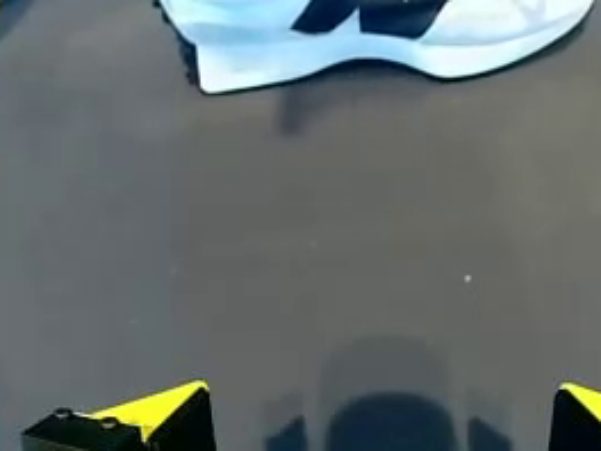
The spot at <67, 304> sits 28.2 centimeters from the camera.
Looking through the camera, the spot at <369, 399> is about 23.4 centimeters away.
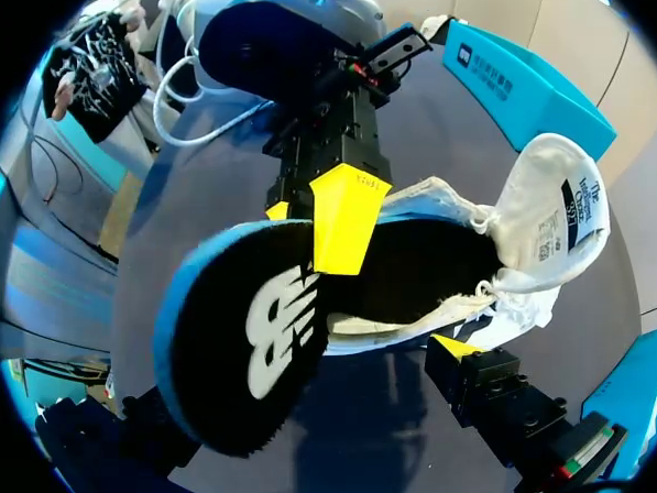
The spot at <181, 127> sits 36.7 centimeters from the camera.
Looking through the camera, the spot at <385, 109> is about 31.2 centimeters away.
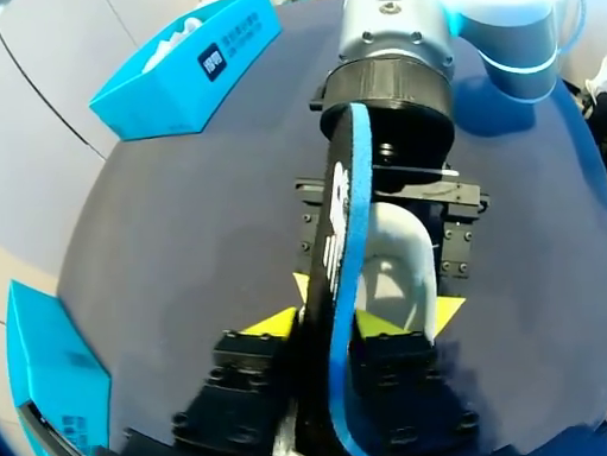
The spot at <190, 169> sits 33.2 centimeters from the camera.
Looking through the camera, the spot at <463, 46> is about 30.6 centimeters away.
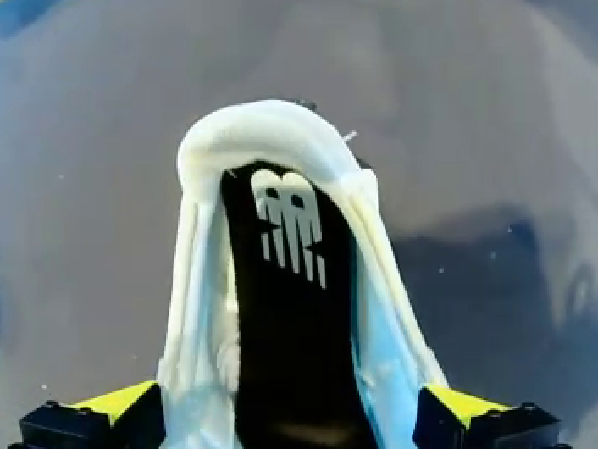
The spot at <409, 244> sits 20.0 centimeters from the camera.
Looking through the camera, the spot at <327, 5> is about 21.3 centimeters away.
